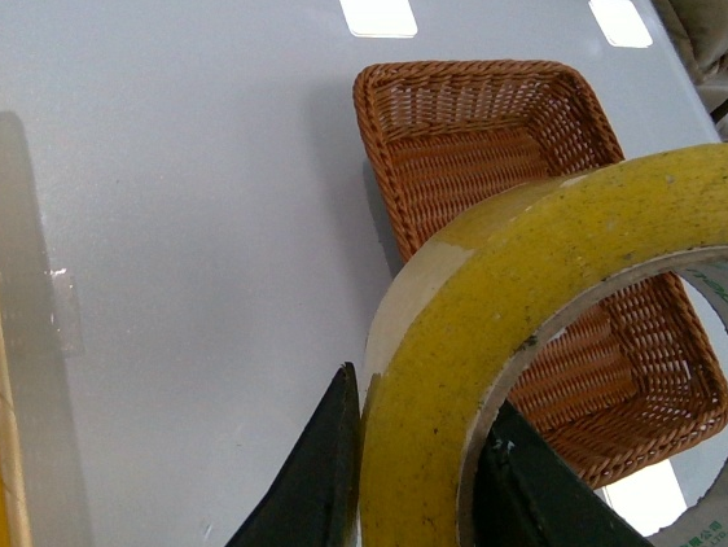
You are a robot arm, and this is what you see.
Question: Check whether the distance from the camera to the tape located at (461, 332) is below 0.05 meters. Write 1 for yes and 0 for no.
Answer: 0

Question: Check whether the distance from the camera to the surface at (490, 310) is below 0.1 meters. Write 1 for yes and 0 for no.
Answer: 1

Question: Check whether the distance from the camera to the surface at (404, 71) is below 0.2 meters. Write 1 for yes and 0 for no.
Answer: 0

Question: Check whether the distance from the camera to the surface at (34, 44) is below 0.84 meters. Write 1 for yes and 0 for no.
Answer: 1

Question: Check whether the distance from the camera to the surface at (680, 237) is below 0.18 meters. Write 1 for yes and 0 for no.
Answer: 1

